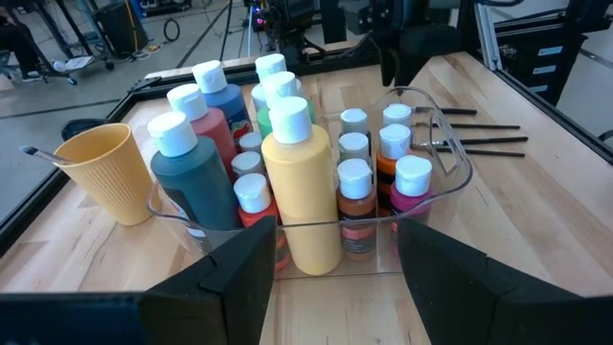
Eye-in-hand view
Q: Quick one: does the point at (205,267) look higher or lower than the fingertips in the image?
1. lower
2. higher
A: 1
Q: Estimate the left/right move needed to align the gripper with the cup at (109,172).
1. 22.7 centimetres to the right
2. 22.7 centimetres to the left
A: 2
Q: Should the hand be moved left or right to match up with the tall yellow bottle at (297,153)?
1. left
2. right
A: 1
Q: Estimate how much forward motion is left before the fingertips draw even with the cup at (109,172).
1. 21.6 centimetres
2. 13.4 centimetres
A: 1
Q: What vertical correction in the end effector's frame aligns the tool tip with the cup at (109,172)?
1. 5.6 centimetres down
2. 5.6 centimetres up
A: 1
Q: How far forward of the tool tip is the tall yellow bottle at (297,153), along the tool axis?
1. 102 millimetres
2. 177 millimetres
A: 1
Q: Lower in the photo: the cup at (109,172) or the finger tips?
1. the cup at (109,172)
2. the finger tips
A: 2
